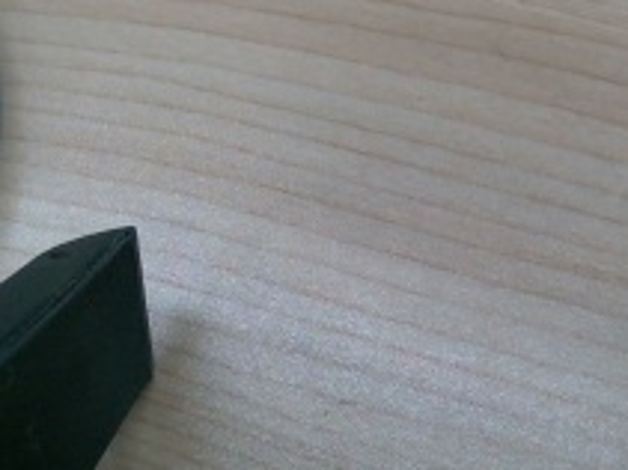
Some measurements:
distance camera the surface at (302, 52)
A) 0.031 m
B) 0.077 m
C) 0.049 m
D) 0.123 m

D

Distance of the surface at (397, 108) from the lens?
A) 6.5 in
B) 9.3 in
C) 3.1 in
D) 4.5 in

D

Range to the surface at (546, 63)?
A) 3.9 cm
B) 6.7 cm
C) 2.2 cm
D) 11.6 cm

D

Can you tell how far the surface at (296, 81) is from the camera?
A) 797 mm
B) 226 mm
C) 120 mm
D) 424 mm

C

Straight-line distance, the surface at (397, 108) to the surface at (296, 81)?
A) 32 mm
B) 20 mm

B

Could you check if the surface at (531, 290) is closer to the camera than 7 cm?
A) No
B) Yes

A

